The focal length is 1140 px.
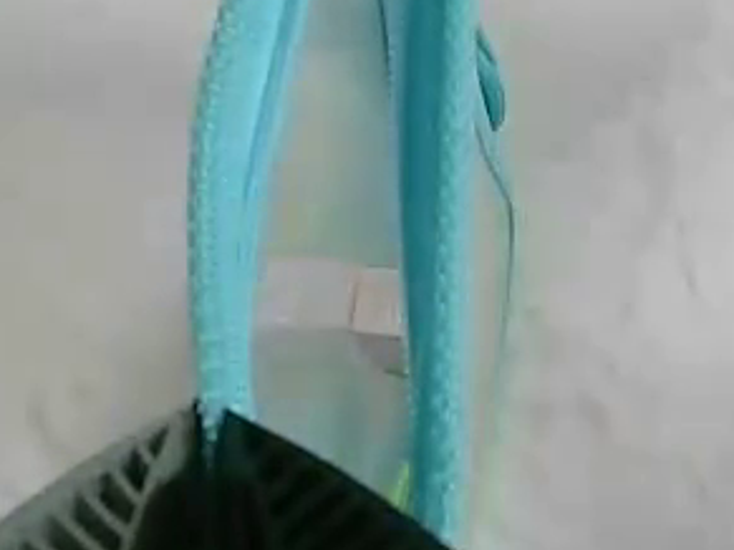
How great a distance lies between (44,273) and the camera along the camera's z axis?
32.5 centimetres

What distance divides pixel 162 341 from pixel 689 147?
16.0 cm

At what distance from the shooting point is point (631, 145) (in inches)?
13.20

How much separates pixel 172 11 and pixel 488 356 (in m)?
0.138

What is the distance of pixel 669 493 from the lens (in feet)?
1.027

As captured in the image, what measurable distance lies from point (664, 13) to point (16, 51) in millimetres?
194

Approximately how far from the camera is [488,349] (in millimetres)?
328

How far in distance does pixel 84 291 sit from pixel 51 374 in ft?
0.083

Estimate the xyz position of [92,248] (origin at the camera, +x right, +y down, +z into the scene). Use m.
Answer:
(-0.080, -0.007, 0.325)

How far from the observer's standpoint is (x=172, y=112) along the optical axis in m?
0.329

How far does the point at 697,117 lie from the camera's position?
1.103ft

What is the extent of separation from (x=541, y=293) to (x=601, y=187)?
0.121ft

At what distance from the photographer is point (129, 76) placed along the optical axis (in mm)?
331

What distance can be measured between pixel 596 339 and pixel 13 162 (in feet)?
0.571

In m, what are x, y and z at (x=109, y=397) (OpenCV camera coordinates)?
(-0.073, 0.035, 0.321)

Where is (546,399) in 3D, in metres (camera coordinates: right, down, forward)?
(0.048, 0.034, 0.317)

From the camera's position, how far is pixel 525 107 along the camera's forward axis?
342mm

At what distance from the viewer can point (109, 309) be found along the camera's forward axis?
323 mm
